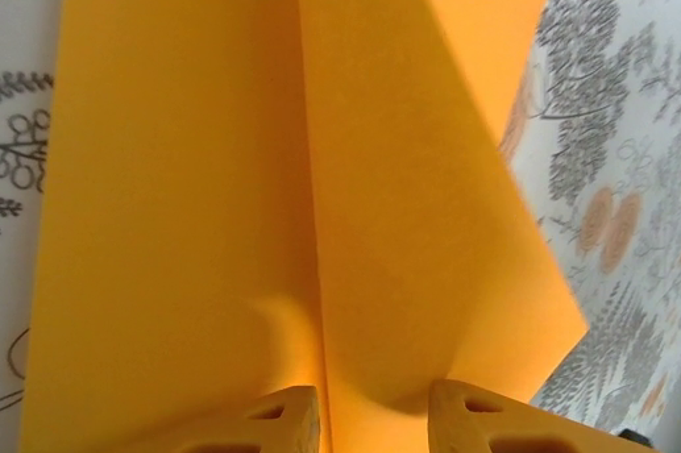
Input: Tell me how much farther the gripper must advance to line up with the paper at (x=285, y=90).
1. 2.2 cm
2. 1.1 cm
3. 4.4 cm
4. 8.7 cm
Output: 2
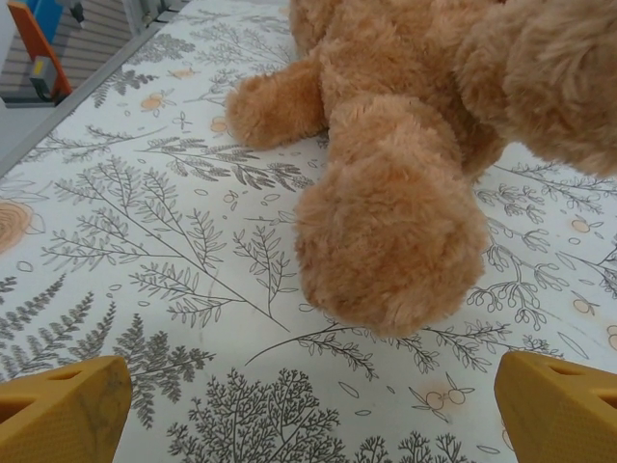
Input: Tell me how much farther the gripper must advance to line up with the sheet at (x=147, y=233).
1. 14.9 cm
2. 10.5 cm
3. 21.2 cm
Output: 2
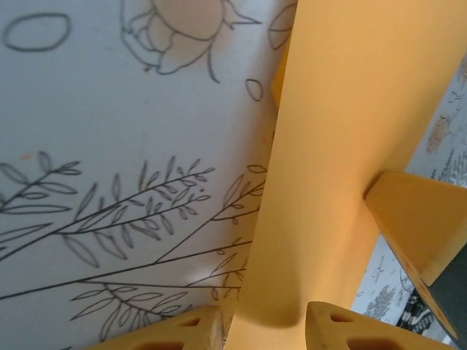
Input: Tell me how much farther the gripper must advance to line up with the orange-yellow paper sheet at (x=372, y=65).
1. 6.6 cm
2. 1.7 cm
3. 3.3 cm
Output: 3
